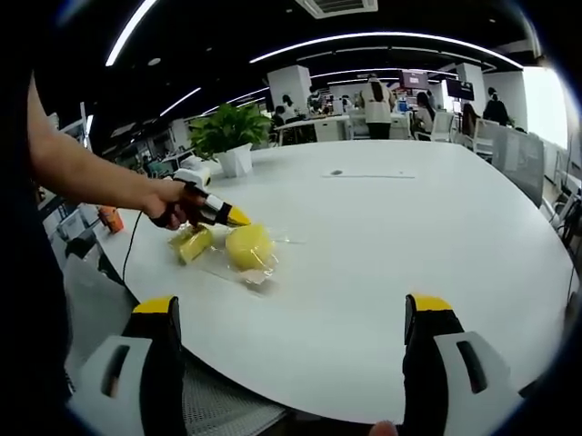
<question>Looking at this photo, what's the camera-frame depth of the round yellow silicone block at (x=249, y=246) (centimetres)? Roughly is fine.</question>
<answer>30 centimetres</answer>
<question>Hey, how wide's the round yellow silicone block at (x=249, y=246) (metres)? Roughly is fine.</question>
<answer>0.08 metres</answer>
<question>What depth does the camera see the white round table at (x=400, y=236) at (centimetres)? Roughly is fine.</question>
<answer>30 centimetres</answer>
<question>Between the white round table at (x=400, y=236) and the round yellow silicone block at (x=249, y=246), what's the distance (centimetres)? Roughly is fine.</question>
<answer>26 centimetres</answer>
